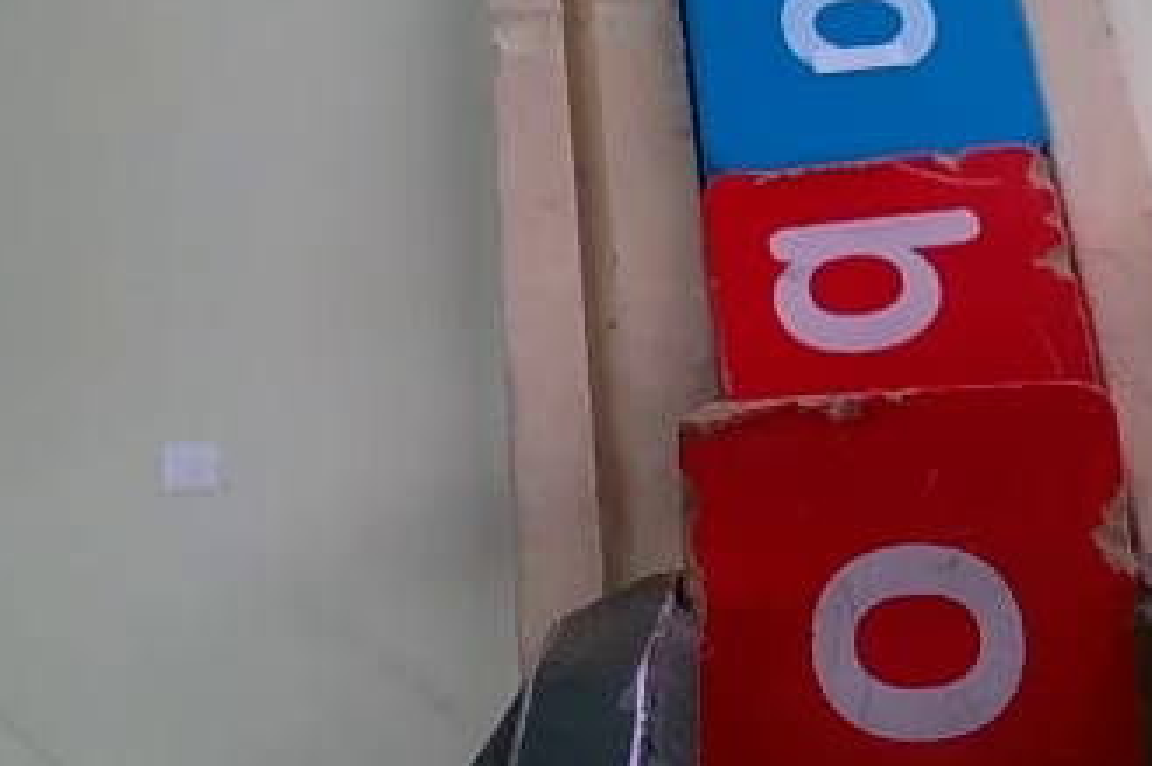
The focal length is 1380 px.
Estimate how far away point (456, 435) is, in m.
0.124
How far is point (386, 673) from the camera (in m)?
0.116
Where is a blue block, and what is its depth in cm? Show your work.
Position in the image: (817, 61)
Opposite edges: (690, 42), (1022, 15)
Size in pixels = √((1022 - 690)² + (42 - 15)²) = 333 px
Actual size ≈ 3.1 cm
Depth = focal length × actual size / size in pixels = 1380 × 3.1 / 333 = 12.8 cm
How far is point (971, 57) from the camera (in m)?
0.127
